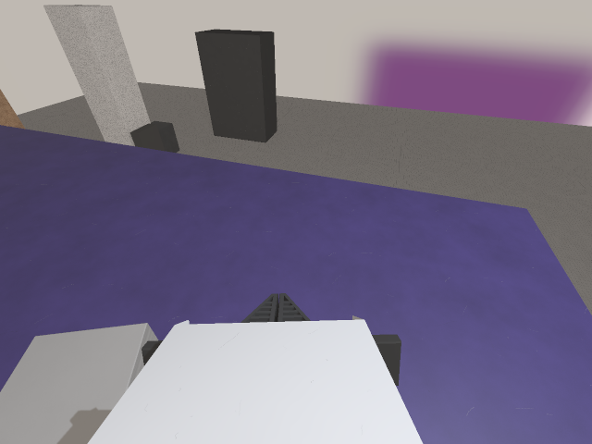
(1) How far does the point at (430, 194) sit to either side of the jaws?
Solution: right: 0.27 meters
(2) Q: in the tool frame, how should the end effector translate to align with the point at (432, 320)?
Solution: right: 0.17 meters, then down: 0.09 meters
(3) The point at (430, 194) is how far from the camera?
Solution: about 0.50 meters
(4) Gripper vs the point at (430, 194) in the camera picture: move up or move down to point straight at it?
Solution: up
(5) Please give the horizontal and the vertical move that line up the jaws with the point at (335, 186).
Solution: right: 0.09 meters, then up: 0.04 meters
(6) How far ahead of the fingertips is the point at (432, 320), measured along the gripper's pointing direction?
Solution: about 0.12 meters
